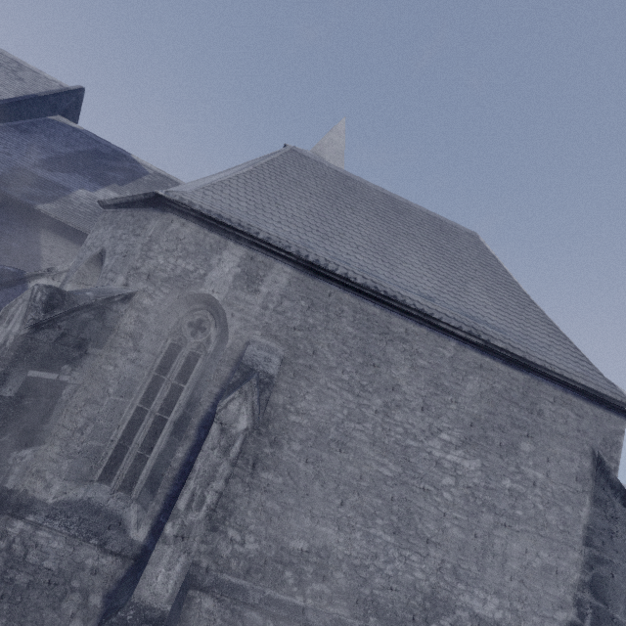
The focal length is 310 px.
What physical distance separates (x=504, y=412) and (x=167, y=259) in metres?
6.91

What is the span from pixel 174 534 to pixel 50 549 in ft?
7.43

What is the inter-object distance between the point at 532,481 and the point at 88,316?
8177 mm

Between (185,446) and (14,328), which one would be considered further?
(185,446)

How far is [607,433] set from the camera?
6152 mm

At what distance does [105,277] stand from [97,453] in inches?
119

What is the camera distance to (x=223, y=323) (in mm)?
5688

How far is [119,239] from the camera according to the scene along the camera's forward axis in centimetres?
612

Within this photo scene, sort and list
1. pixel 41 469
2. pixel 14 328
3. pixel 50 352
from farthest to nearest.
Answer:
pixel 41 469, pixel 50 352, pixel 14 328

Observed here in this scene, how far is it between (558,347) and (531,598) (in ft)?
15.6

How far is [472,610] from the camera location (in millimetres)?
5230

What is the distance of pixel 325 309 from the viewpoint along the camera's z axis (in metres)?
5.89

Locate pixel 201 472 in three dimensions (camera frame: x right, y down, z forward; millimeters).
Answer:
(-1444, 2062, 4035)

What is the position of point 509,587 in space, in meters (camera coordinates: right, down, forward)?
(3.37, 4.71, 5.38)

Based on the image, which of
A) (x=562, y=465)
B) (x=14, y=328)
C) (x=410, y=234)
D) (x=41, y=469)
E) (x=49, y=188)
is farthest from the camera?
(x=49, y=188)

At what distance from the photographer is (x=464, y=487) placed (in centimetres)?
560

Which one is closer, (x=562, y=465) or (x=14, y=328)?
(x=14, y=328)

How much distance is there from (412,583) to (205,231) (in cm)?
708

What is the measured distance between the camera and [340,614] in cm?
497

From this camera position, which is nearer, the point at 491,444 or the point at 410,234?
the point at 491,444

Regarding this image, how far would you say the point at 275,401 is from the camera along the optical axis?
215 inches

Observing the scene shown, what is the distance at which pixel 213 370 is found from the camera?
5441 millimetres

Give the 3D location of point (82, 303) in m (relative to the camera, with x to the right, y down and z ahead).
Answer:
(-3.46, -0.14, 4.70)
